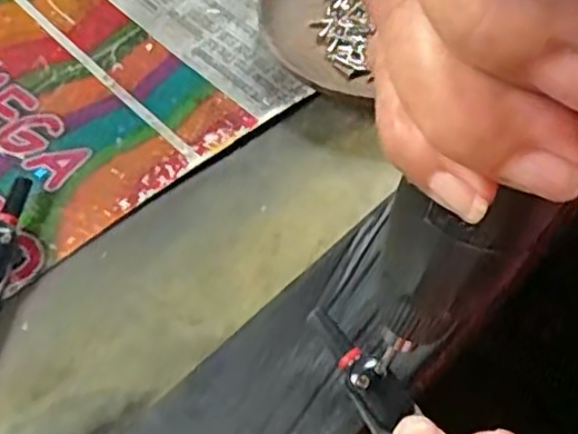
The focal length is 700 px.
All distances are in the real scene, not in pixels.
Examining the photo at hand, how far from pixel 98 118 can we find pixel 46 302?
8.4 cm

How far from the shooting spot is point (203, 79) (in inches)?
12.21

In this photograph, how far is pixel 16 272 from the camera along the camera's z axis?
0.27 m

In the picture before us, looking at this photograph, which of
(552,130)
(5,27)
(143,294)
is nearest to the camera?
(552,130)

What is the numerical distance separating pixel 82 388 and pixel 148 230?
6.1 centimetres

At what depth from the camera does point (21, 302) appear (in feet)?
0.85

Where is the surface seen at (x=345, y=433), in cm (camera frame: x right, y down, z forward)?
(1.7, 6.3, 21.1)

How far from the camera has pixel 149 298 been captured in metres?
0.25

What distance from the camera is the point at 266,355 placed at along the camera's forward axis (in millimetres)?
227

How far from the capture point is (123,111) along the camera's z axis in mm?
305

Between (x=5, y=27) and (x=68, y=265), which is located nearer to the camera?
(x=68, y=265)

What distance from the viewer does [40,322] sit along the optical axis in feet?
0.83

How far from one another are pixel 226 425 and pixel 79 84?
0.559ft

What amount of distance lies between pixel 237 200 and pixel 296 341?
6.9cm

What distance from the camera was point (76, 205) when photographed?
278mm

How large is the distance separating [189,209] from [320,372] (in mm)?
87

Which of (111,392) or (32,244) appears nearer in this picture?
(111,392)

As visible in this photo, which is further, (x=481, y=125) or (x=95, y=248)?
(x=95, y=248)

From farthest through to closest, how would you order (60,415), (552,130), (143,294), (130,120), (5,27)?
(5,27), (130,120), (143,294), (60,415), (552,130)

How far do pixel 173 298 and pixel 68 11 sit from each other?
6.59 inches

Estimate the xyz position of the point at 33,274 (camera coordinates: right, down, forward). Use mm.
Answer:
(-86, 19, 264)

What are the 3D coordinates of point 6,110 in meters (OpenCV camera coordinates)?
(-0.114, -0.045, 0.313)

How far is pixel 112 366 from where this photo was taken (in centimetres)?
24.0
